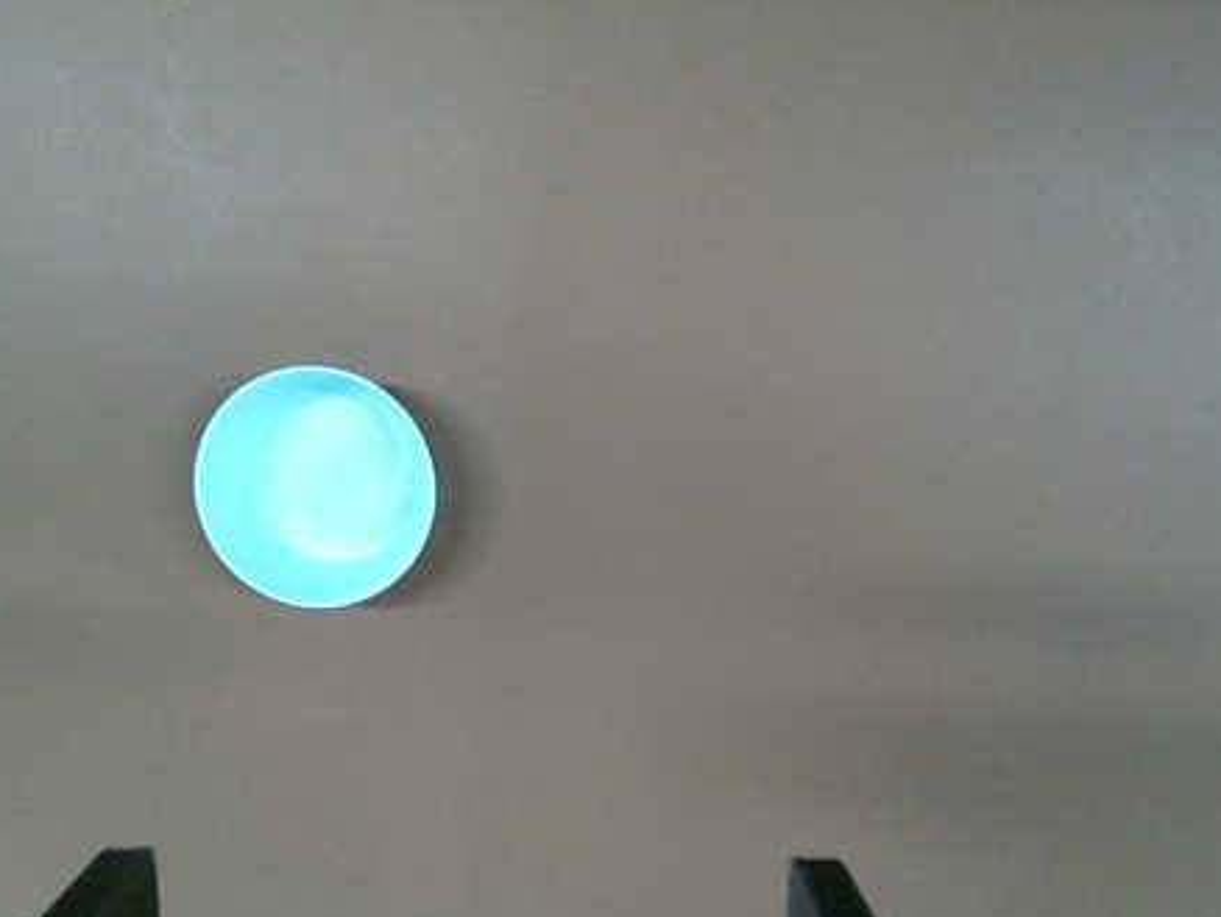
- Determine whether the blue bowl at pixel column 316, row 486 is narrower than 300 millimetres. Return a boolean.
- True
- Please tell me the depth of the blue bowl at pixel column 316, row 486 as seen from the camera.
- About 22.2 inches.
